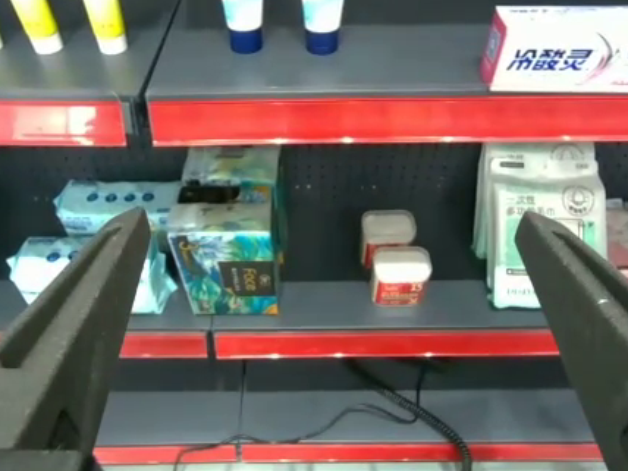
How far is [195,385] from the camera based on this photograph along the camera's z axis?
1002mm

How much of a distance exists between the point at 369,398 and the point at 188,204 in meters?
0.612

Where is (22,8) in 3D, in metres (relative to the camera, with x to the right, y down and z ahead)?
(-0.275, -0.214, 0.445)

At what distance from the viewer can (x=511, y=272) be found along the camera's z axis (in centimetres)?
73.1

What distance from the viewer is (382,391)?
1008 millimetres

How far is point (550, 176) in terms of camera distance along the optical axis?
2.485 feet

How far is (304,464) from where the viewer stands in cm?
99.6

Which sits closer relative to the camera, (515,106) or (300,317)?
(515,106)

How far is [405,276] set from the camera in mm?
697

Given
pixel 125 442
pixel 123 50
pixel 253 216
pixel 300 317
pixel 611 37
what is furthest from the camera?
pixel 125 442

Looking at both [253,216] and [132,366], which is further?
[132,366]

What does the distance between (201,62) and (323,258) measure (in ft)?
1.369

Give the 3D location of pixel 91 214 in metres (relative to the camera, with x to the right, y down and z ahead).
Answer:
(-0.344, -0.032, 0.730)

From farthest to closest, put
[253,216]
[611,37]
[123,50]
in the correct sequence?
[253,216] > [123,50] > [611,37]

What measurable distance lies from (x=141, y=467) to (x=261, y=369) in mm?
322

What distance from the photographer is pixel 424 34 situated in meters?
0.510

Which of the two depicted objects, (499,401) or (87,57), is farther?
(499,401)

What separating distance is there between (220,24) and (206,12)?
0.038 meters

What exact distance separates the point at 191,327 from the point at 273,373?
0.378 meters

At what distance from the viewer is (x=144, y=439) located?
3.053 ft

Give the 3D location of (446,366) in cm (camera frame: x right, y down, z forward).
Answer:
(29.5, 29.0, 106.3)

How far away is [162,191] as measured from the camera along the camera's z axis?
75.1 centimetres

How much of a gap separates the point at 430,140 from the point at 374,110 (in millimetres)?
59
